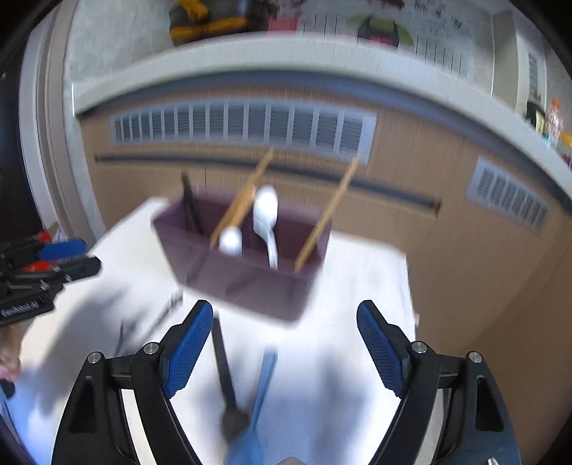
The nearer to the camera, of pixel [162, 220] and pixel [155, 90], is pixel [162, 220].
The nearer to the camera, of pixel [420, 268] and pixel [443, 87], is pixel [443, 87].
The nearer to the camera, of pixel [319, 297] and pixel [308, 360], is pixel [308, 360].
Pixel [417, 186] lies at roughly 31 cm from the camera.
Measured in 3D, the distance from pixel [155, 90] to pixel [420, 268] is 65 cm.
